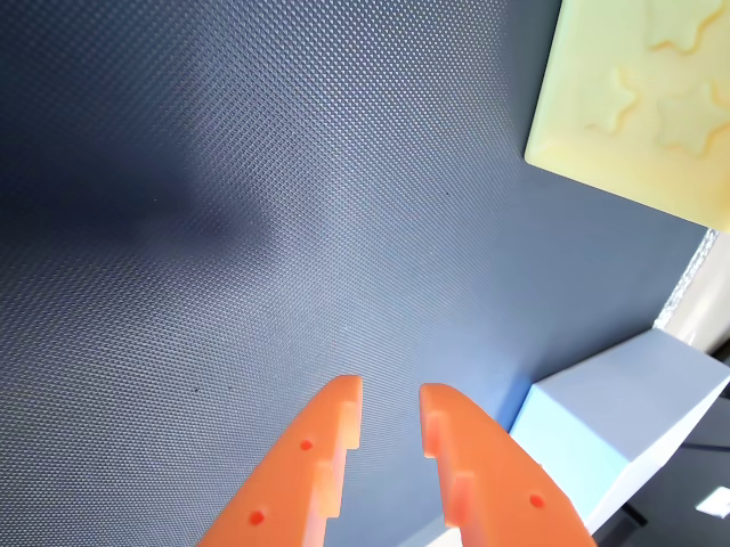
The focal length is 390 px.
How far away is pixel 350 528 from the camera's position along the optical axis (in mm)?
296

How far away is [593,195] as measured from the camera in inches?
10.12

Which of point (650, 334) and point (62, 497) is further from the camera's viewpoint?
point (650, 334)

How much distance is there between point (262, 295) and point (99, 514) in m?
0.119

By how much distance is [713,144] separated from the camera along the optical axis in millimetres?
136

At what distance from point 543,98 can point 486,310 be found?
0.125 m

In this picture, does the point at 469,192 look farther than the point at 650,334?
No

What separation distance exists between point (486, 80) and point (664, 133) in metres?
0.070

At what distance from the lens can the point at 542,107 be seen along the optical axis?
0.607 ft

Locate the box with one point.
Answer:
(610, 427)

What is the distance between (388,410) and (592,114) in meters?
0.190

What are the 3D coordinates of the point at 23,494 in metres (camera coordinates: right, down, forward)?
(-0.127, 0.081, 0.145)

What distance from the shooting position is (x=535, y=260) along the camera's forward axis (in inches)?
10.03

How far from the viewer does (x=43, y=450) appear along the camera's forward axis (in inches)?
5.56

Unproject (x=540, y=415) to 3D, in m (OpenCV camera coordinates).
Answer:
(0.154, 0.119, 0.346)

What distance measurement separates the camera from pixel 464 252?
8.39 inches

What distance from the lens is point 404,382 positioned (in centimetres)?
24.3

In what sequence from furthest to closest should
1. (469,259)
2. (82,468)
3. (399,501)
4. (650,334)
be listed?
1. (650,334)
2. (399,501)
3. (469,259)
4. (82,468)
